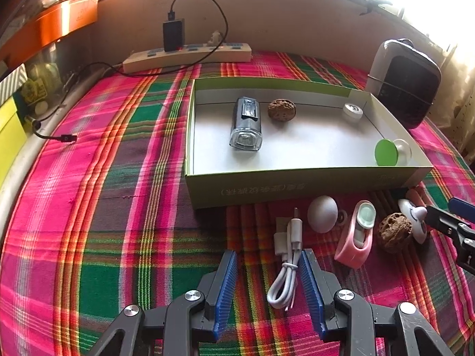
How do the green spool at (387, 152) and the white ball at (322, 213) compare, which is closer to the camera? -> the white ball
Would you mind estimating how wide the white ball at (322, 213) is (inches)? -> 0.8 inches
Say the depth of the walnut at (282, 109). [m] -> 0.201 metres
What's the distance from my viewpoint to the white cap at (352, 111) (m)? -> 0.231 metres
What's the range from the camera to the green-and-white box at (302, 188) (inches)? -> 5.9 inches
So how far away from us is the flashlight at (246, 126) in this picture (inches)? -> 6.7 inches
